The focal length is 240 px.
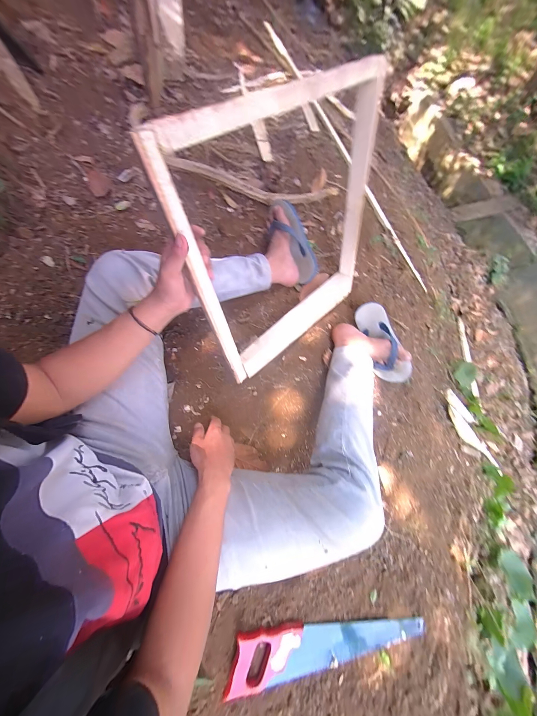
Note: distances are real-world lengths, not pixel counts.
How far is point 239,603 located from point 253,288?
2.239ft

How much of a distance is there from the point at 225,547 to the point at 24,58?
120.1 cm

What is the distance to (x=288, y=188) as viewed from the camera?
32.83 inches

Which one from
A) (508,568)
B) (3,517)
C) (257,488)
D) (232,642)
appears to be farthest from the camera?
(508,568)

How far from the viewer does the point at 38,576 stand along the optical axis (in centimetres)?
17.0

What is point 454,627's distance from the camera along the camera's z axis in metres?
0.638

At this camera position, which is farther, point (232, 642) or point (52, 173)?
point (52, 173)

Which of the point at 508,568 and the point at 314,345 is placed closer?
the point at 314,345

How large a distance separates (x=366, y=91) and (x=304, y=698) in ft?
3.702

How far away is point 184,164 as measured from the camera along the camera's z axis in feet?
2.346

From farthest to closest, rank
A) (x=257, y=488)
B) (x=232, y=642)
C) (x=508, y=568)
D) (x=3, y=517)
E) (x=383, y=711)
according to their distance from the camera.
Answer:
(x=508, y=568) → (x=383, y=711) → (x=232, y=642) → (x=257, y=488) → (x=3, y=517)

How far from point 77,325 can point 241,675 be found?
0.690 m

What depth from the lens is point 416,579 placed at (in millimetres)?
609

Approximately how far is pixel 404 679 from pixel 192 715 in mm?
466

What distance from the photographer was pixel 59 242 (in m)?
0.587

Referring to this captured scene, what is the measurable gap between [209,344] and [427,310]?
1.046 meters

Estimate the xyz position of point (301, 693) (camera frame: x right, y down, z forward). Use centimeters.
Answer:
(6.5, 65.6, 46.6)

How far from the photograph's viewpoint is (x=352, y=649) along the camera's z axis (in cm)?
50.5

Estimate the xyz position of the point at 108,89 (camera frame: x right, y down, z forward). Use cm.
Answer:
(-47.3, -79.2, 70.4)

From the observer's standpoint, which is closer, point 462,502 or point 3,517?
point 3,517

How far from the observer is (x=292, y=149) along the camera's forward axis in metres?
0.889

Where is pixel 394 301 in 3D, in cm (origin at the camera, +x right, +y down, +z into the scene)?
(45.1, -20.3, 85.5)

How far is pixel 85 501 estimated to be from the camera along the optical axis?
0.244 metres
